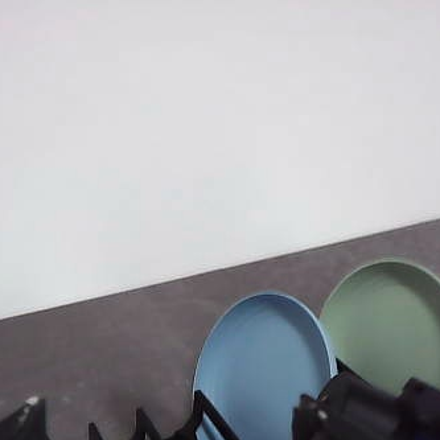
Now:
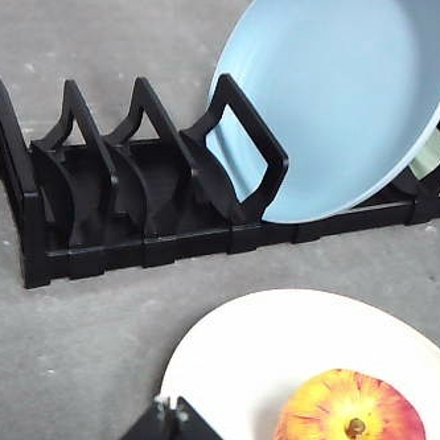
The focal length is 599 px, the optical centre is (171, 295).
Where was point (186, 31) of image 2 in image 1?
[176, 340]
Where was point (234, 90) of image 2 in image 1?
[206, 402]
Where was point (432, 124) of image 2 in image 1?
hidden
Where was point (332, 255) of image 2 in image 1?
out of view
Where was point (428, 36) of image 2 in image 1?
[318, 355]
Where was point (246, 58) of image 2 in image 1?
[212, 373]
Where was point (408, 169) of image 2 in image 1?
hidden
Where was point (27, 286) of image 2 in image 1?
out of view
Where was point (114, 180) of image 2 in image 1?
out of view
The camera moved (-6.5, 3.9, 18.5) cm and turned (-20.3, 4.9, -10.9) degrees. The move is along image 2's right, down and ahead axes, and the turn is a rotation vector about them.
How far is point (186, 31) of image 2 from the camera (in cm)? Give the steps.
Match in image 1: (176, 340)
Lens distortion: small
Corrected for the turn = (176, 340) rotated by (20.3, -4.9, 10.9) degrees = (136, 119)
Disparity in y = 119 − 31 = 88 px
Pixels from centre = 119 − 295 = -176 px
Depth = (focal length × move down − pixels from centre × move ahead) / disparity = (599 × 3.9 − (-176) × 18.5) / 88 = (2336.1 − (-3256)) / 88 = 5592.1 / 88 = 63.5 cm
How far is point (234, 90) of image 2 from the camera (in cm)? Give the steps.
Match in image 1: (206, 402)
Lens distortion: small
Corrected for the turn = (206, 402) rotated by (20.3, -4.9, 10.9) degrees = (154, 188)
Disparity in y = 188 − 90 = 98 px
Pixels from centre = 188 − 295 = -107 px
Depth = (focal length × move down − pixels from centre × move ahead) / disparity = (599 × 3.9 − (-107) × 18.5) / 98 = (2336.1 − (-1979.5)) / 98 = 4315.6 / 98 = 44.0 cm
